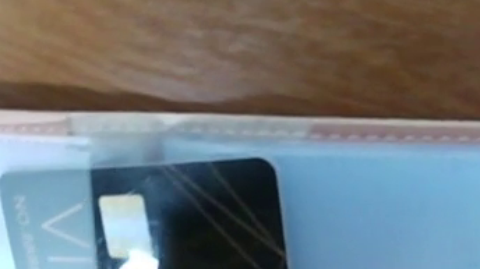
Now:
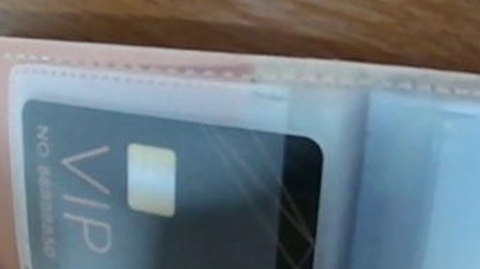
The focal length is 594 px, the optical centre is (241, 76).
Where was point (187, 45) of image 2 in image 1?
[38, 102]
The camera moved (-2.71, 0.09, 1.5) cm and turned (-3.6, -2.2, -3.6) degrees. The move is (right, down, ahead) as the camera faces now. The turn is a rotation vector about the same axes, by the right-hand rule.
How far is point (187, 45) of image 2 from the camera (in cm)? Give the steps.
Same point in image 1: (38, 102)
Lens distortion: too large to triangulate
Estimated depth ≈ 10.0 cm
